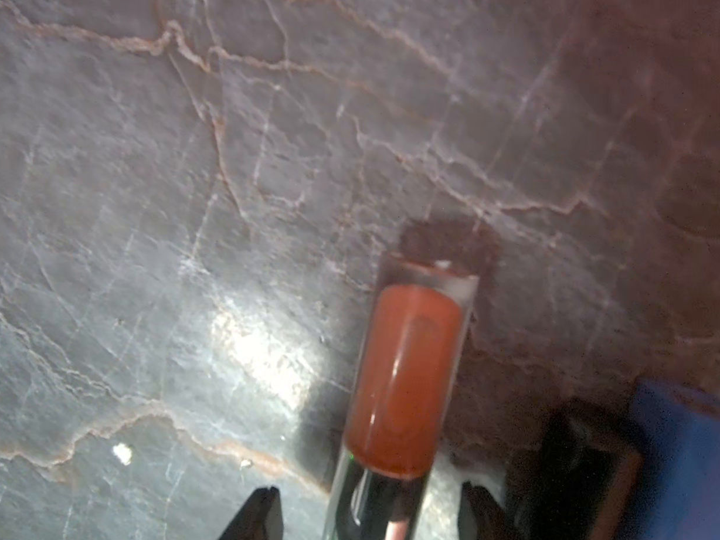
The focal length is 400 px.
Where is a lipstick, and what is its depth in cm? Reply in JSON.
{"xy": [403, 382], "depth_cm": 8.5}
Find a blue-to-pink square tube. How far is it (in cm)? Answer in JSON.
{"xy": [688, 493], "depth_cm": 8.2}
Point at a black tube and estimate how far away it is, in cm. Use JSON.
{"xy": [578, 461], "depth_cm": 8.5}
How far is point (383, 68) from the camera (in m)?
0.093
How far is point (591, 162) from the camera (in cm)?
9.2
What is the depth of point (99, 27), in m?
0.099
